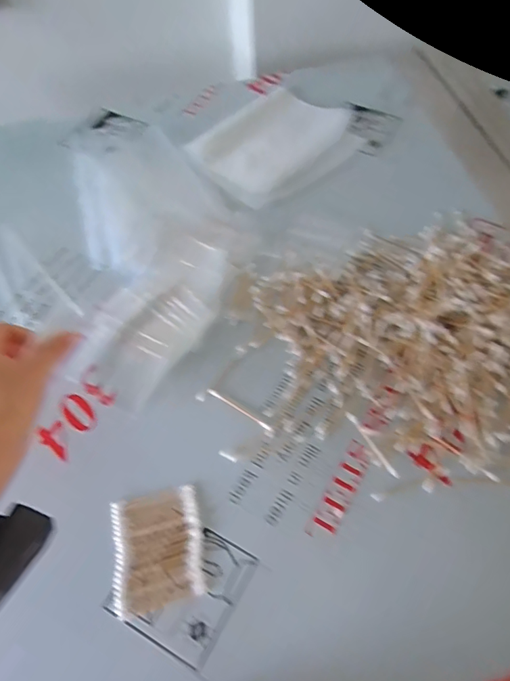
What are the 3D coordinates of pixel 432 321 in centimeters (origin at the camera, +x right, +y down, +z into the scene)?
(17.2, -1.8, 48.4)

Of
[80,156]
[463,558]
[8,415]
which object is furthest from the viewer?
[80,156]

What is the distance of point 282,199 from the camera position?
1.993ft

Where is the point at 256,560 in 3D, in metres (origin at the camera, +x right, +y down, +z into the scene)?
(0.001, 0.181, 0.412)

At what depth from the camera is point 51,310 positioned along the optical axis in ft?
1.765

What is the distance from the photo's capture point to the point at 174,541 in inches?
16.52

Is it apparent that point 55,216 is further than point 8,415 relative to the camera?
Yes

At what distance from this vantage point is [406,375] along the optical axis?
0.480 metres

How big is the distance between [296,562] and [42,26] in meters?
0.802

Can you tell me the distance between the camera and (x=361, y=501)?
435 millimetres

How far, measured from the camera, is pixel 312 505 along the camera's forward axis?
43.4 cm

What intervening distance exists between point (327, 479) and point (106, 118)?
0.568m

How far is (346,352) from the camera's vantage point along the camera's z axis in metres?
0.491

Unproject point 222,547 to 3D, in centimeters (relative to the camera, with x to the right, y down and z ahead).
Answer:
(-2.7, 17.4, 41.8)

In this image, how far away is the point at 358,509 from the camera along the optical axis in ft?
1.416

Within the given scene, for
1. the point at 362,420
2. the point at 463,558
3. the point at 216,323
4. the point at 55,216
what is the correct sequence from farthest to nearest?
the point at 55,216 > the point at 216,323 > the point at 362,420 > the point at 463,558

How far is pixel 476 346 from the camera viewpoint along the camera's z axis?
478mm

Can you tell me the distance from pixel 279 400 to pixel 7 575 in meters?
0.262

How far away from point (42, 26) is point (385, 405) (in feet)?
2.401

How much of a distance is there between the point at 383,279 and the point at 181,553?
0.336 m

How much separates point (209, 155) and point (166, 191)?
3.46 inches

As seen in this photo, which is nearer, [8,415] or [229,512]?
[8,415]

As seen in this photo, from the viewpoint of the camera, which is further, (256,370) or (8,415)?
(256,370)
